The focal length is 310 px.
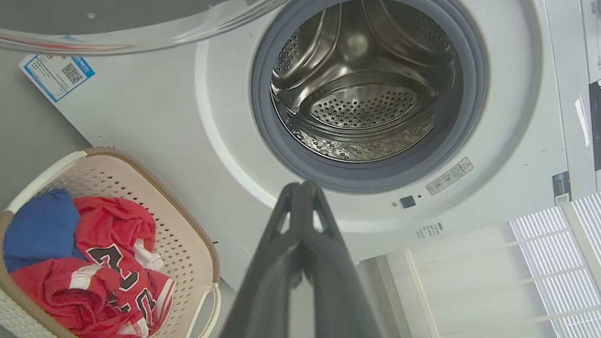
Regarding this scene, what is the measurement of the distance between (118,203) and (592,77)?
719 mm

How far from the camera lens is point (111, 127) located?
0.536 meters

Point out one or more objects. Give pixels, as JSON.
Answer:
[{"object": "door", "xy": [101, 13]}]

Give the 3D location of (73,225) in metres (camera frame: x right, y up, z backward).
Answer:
(-0.319, -0.079, -0.444)

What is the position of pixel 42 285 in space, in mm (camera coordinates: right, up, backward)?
(-305, -138, -370)

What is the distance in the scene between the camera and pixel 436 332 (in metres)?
1.828

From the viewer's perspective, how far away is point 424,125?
0.490 m

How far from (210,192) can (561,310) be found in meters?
1.907

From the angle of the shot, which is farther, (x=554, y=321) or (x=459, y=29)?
(x=554, y=321)

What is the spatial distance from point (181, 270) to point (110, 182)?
201mm

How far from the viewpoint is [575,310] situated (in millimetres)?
1469

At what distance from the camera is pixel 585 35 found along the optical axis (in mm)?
359

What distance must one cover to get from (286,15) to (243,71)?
0.340 feet

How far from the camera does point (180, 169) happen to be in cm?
56.0

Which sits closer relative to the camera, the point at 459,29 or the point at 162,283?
the point at 459,29

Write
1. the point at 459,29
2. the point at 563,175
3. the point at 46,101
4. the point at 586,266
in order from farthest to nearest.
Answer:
the point at 586,266, the point at 46,101, the point at 563,175, the point at 459,29

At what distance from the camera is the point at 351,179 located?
55.5 centimetres

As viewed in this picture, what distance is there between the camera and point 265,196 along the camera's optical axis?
57.4 cm
